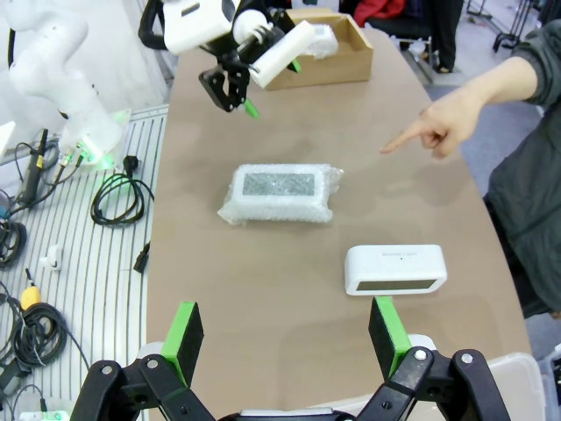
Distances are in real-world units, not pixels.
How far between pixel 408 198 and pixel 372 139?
14.3 centimetres

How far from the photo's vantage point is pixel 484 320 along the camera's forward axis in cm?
40.4

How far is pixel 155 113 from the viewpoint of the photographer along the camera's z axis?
0.875 metres

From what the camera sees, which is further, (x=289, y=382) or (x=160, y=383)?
(x=289, y=382)

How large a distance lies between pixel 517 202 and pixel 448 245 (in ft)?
0.752

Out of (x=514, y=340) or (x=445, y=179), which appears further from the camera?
(x=445, y=179)

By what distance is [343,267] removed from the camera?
18.44 inches

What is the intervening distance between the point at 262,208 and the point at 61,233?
22.90 inches

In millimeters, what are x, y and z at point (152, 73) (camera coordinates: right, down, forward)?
(-819, -914, 1780)

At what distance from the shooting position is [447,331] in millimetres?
404

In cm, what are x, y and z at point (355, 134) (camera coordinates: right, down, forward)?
(14.5, -16.0, 59.6)

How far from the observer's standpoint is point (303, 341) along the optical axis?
418 mm

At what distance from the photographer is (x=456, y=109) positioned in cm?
38.8

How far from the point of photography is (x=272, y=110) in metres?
0.642

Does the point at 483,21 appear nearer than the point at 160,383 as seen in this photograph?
No

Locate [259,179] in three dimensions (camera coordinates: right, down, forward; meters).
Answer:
(-0.032, -0.058, 0.488)

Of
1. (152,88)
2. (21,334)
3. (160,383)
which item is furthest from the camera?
(152,88)

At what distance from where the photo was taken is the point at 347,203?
1.709 feet

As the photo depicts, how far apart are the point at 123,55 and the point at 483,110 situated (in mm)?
2471

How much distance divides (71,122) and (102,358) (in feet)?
1.909

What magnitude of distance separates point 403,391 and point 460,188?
54.4 cm

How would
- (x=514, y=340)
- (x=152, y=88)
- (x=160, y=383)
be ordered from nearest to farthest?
(x=160, y=383) → (x=514, y=340) → (x=152, y=88)

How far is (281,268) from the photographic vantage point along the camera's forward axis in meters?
0.473
